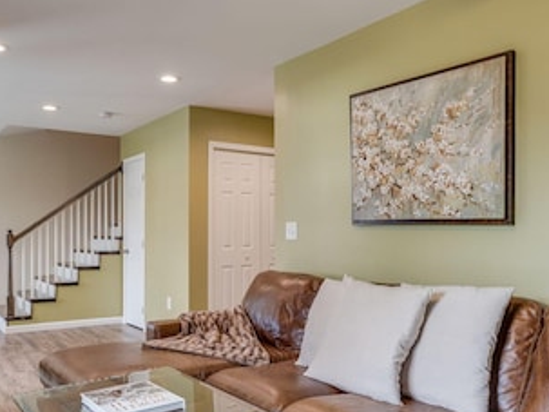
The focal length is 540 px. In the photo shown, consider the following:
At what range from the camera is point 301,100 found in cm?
389

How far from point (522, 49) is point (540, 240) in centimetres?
88

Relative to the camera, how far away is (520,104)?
8.35ft

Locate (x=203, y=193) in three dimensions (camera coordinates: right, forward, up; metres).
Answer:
(-0.69, 5.27, 0.11)

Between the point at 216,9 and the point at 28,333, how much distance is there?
4432 mm

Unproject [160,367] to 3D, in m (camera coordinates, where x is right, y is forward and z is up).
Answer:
(-0.59, 2.72, -0.83)

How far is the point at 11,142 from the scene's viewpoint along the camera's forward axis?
6920mm

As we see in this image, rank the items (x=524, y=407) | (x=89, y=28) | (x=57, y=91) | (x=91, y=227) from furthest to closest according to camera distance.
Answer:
(x=91, y=227) → (x=57, y=91) → (x=89, y=28) → (x=524, y=407)

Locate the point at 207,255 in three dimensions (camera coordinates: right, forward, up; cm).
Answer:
(-66, 527, -49)

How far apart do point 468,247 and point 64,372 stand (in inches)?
86.7

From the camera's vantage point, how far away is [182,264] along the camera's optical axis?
527 centimetres

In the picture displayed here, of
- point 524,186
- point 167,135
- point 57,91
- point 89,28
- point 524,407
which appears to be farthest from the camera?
point 167,135

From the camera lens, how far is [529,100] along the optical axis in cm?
251

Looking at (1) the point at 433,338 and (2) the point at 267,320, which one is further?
(2) the point at 267,320

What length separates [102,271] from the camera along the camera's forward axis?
6575 millimetres

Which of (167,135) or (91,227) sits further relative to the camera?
(91,227)

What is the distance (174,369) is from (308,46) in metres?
2.27

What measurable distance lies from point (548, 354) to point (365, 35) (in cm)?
214

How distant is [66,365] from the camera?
2857mm

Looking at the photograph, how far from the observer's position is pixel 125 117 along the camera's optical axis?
228 inches

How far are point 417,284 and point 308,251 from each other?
1.00 m

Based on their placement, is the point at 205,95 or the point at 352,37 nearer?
the point at 352,37

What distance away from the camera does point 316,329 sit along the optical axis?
2836mm
